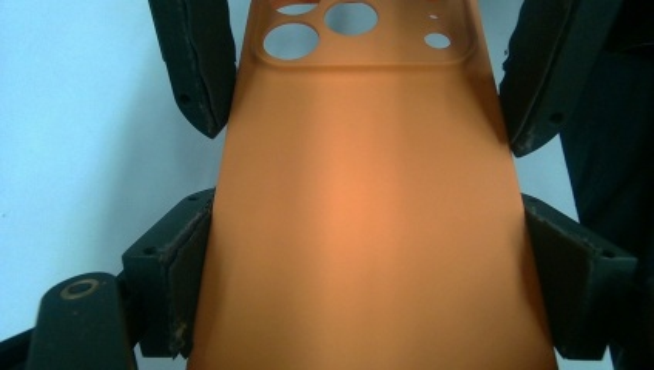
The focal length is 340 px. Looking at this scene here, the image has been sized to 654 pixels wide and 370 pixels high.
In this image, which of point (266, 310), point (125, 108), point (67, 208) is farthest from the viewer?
point (125, 108)

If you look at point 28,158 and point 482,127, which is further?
point 28,158

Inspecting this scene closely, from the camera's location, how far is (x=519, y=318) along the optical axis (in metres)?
0.066

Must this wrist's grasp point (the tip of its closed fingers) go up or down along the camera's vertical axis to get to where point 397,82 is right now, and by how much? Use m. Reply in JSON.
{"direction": "up", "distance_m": 0.033}

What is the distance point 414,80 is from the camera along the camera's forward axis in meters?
0.085

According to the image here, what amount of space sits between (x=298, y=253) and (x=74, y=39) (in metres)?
0.192

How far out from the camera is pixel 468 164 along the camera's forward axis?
7.7cm

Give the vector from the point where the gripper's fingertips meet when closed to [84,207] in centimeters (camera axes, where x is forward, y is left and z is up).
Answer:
(3.2, 11.6, -0.2)

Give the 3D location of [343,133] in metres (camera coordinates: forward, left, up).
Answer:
(0.081, -0.004, 0.013)

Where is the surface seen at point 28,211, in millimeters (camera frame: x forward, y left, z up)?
(143, 129, -12)

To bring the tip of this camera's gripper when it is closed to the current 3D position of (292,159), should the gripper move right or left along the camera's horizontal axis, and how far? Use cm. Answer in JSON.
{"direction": "left", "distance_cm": 1.8}

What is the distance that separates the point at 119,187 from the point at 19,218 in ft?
0.134

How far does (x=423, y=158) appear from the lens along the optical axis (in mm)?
78

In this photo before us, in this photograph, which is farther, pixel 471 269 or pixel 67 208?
pixel 67 208

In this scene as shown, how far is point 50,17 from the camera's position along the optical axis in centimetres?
18.3

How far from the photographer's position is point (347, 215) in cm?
7.5

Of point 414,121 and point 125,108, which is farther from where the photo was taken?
point 125,108

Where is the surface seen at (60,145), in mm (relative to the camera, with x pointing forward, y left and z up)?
(155, 125, 19)

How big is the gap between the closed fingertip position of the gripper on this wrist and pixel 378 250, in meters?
0.043

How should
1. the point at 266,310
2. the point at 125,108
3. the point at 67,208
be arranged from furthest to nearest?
the point at 125,108, the point at 67,208, the point at 266,310

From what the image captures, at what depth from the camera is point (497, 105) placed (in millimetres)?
82

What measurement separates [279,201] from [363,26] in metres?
0.152

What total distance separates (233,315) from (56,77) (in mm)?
177

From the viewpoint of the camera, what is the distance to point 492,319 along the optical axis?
0.215 feet

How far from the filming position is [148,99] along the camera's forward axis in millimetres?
168
